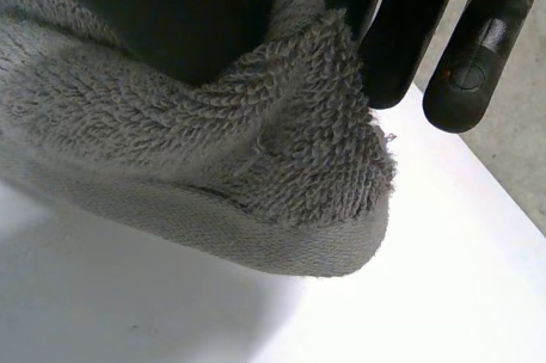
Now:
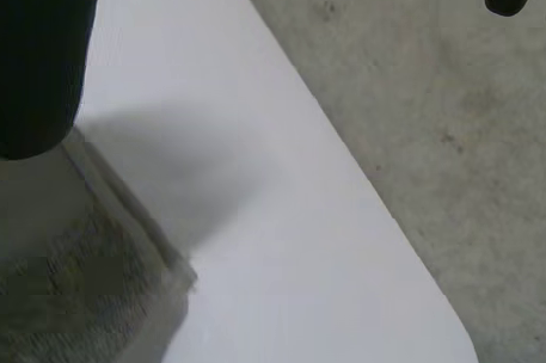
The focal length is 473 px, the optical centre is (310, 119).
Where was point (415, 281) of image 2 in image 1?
[543, 254]
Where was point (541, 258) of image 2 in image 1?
out of view
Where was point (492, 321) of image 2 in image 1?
out of view
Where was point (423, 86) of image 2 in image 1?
[529, 80]
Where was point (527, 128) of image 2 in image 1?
out of view
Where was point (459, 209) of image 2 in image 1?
out of view
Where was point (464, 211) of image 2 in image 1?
out of view
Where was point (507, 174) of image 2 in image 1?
out of view
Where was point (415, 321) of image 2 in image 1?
out of view
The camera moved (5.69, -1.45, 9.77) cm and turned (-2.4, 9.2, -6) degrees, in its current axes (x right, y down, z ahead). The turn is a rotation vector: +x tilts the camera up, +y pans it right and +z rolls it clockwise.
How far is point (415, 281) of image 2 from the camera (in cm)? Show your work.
Match in image 1: (543, 254)
Lens distortion: small
Corrected for the turn = (543, 254) rotated by (2.4, -9.2, 6) degrees = (440, 244)
Shift in y = 244 - 281 = -37 px
Pixels from centre = 244 - 119 = 125 px
Depth = (focal length · move down - pixels from centre · move ahead) / shift = (473 · (-1.45) - 125 · 9.77) / (-37) = (-685.85 - 1221.25) / (-37) = -1907.1 / (-37) = 51.5 cm
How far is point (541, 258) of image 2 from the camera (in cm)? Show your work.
Match in image 1: out of view, so can't triangulate
Depth by eye ≈ 52.9 cm
